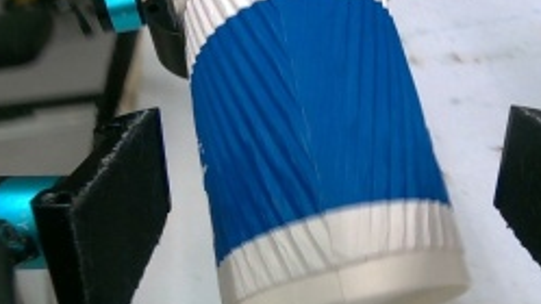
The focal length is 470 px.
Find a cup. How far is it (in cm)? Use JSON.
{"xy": [313, 120], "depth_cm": 9.6}
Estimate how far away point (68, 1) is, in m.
1.904
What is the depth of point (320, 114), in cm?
9.6
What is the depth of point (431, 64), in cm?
41.1
